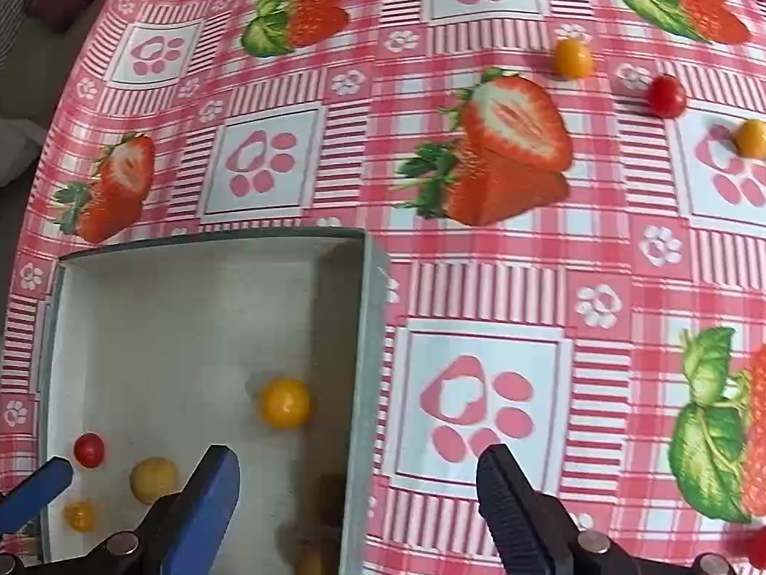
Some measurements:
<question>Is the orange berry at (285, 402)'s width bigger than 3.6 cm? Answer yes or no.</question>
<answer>No.</answer>
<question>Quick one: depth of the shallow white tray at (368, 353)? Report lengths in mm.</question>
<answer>172</answer>
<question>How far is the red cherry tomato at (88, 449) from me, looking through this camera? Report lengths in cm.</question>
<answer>24.0</answer>
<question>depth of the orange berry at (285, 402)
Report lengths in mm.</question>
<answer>186</answer>
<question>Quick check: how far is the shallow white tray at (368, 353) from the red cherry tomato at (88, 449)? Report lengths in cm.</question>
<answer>19.5</answer>
